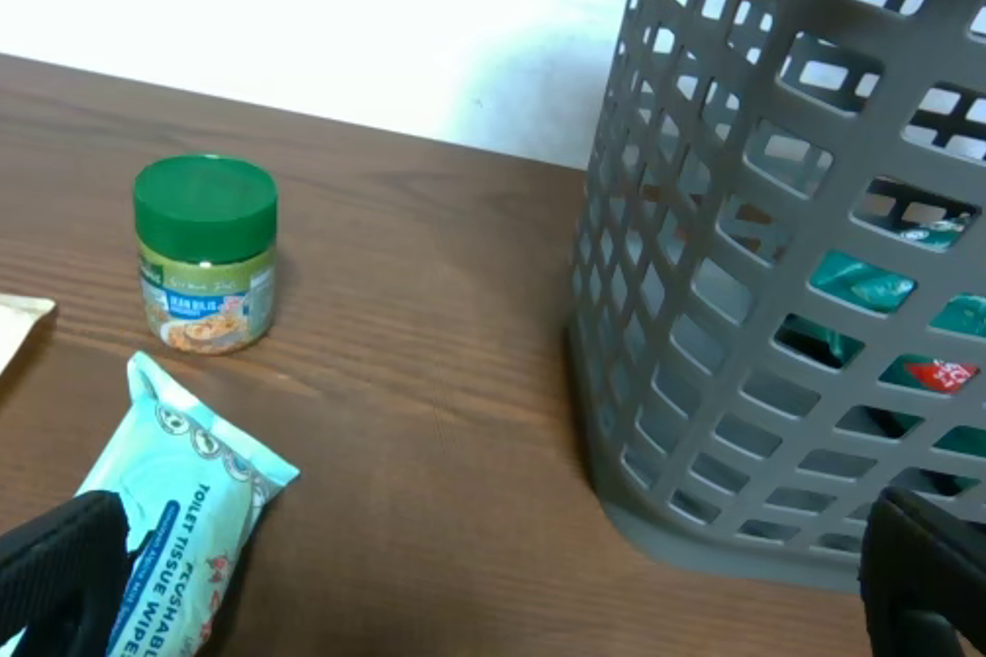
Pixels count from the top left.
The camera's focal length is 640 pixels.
> Would a 10 cm slot accommodate the small green-lidded jar located at column 204, row 195 widthwise? Answer yes or no.
yes
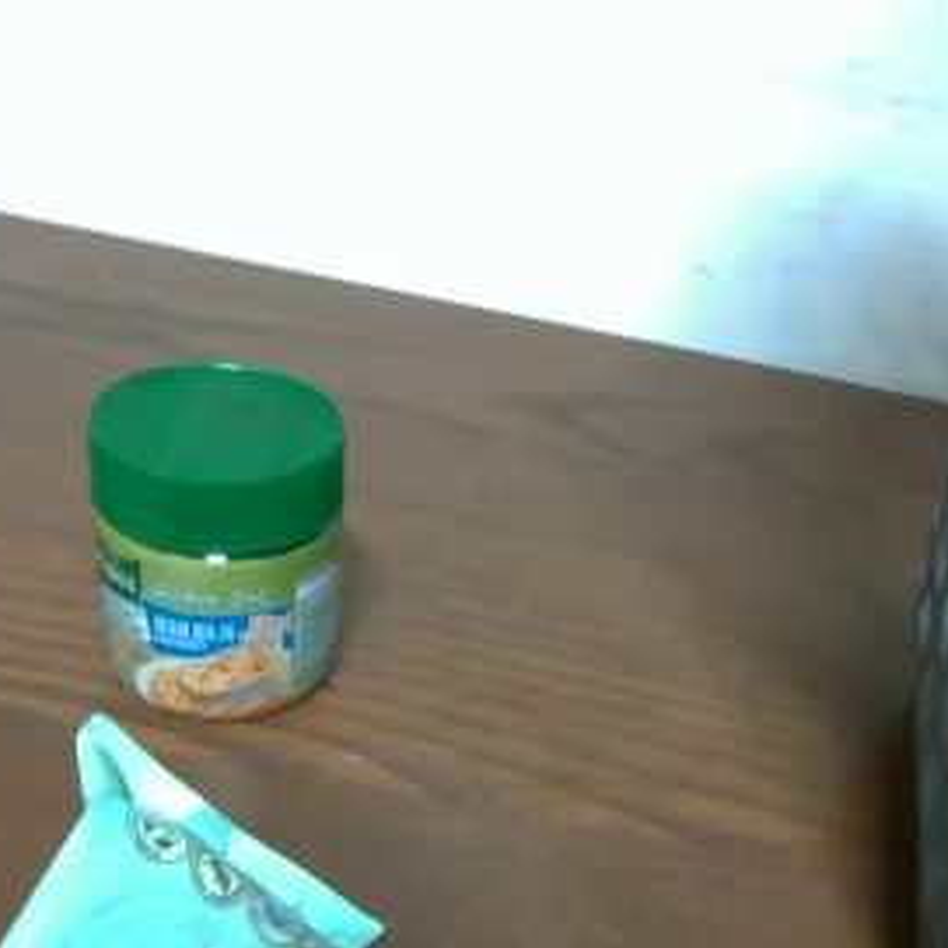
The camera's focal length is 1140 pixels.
> Would a 3 cm slot accommodate the green-lidded jar located at column 215, row 435 widthwise? Answer yes or no.
no
